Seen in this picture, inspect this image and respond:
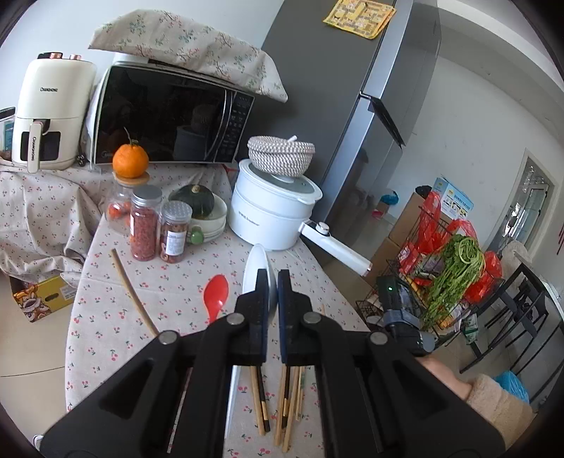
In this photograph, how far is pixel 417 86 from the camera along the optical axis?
0.75 meters

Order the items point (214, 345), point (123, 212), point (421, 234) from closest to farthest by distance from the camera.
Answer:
1. point (214, 345)
2. point (123, 212)
3. point (421, 234)

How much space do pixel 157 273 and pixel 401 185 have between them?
2.90 metres

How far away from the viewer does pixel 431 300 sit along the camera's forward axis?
0.37m

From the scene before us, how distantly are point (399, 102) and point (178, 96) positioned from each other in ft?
2.61

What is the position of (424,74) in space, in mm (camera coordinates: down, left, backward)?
(-791, -815, -737)

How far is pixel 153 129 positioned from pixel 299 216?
0.44 m

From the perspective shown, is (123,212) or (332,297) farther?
(332,297)

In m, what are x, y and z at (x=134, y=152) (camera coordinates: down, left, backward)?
(-0.141, 0.281, -0.361)

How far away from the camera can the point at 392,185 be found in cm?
255.2

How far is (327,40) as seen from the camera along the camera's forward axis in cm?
57.4

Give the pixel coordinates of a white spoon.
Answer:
(256, 267)

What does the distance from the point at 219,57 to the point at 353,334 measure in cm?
61.2

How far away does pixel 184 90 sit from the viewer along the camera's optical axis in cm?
44.3

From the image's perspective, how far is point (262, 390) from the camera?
9.94 inches

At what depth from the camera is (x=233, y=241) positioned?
0.56 meters

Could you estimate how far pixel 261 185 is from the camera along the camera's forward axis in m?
0.48

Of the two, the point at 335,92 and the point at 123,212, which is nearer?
the point at 123,212
